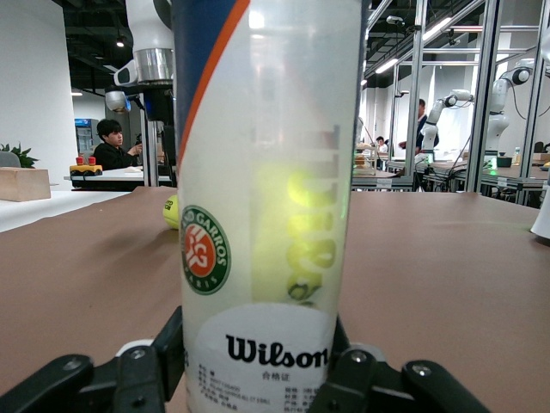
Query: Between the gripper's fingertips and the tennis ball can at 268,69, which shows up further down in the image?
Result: The gripper's fingertips.
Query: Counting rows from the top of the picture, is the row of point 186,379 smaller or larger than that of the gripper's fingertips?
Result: Larger.
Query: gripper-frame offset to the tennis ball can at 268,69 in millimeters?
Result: Right 8 mm / up 105 mm / back 69 mm.
